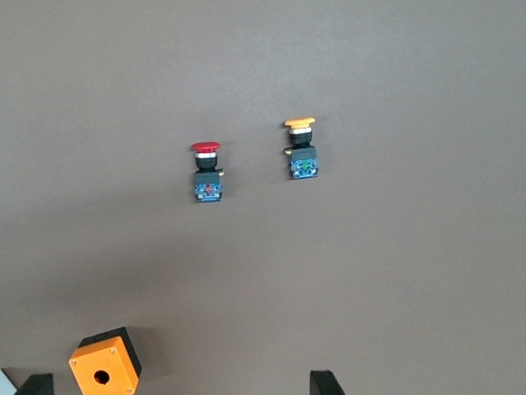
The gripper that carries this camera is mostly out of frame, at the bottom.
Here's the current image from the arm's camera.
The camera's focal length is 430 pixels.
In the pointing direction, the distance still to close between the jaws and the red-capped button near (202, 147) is 42 cm.
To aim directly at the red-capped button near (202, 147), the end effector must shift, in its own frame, up.
